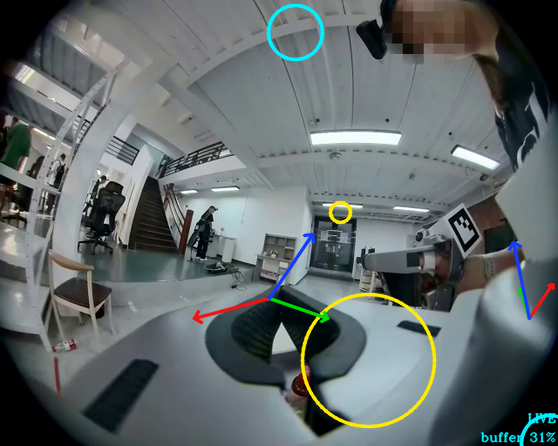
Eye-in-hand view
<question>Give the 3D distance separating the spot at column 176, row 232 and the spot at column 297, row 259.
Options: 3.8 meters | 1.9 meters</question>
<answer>3.8 meters</answer>
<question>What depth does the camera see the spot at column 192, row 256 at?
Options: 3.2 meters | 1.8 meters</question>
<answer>3.2 meters</answer>
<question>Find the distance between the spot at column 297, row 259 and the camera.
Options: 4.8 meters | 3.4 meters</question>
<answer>3.4 meters</answer>
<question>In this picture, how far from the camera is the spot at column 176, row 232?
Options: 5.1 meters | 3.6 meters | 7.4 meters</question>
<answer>3.6 meters</answer>
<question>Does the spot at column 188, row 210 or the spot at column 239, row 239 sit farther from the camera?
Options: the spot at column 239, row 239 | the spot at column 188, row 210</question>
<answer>the spot at column 239, row 239</answer>
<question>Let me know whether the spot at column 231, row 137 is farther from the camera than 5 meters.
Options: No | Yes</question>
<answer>No</answer>
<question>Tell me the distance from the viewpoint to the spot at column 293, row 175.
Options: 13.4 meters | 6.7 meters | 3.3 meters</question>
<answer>3.3 meters</answer>
